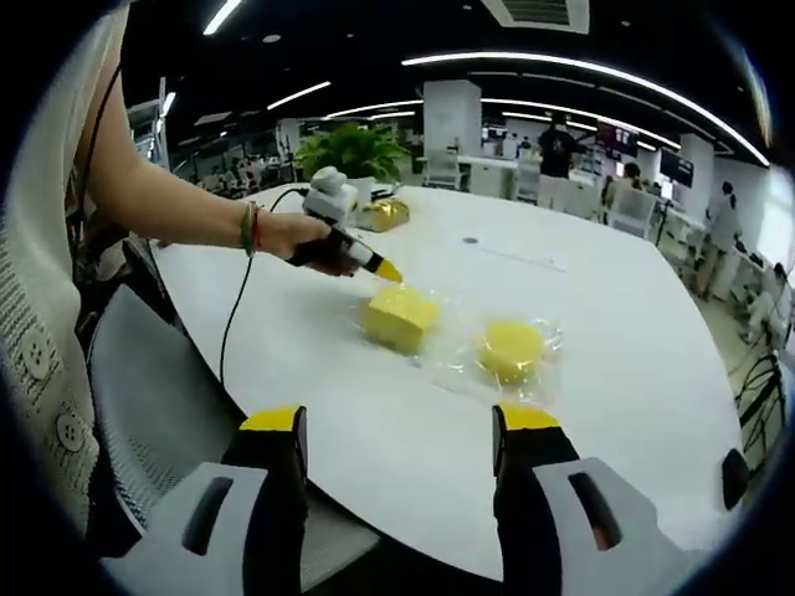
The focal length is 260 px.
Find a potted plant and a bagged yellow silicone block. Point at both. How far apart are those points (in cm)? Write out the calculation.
Potted plant: pixel (363, 154), depth ≈ 75.8 cm
Bagged yellow silicone block: pixel (399, 319), depth ≈ 32.9 cm
Offset across the image ≈ 49.9 cm
Depth offset = 75.8 − 32.9 = 42.9 cm
Distance = √(offset across the image² + depth offset²) = √(49.9² + 42.9²) = 65.8 cm
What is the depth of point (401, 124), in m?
4.727
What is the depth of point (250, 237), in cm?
28.8
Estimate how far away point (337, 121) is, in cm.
468.5
